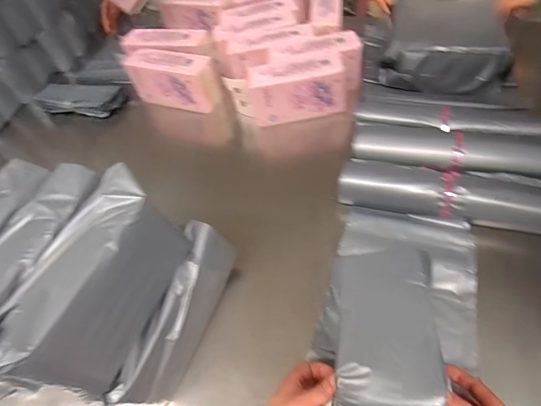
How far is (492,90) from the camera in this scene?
2.762 feet

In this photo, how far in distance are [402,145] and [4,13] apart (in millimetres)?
1257

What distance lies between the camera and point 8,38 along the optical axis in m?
1.131

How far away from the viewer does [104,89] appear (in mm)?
1247

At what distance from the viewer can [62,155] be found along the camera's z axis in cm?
118.2

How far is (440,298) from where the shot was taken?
0.568m

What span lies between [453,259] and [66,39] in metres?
1.473

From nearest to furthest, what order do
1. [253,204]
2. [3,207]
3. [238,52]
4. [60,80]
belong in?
[3,207] → [253,204] → [238,52] → [60,80]

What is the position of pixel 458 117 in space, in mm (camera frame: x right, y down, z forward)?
(435, -197, 741)

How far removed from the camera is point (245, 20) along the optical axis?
1.064 metres

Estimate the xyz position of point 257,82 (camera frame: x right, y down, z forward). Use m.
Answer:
(-0.028, -0.297, 0.840)

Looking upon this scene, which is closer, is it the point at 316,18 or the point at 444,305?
the point at 444,305

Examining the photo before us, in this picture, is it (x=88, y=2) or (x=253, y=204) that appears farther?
(x=88, y=2)

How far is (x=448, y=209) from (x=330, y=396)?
0.401m

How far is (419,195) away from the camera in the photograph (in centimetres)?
64.1

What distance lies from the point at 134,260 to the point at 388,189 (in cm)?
47.1

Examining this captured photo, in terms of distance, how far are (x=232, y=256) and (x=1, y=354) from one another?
13.73 inches

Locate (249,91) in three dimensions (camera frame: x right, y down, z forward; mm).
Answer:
(-50, -285, 870)

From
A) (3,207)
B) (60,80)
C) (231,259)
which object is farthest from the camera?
(60,80)

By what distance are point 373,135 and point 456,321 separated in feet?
1.344

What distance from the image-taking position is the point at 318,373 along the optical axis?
1.621 feet

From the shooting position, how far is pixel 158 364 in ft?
1.657
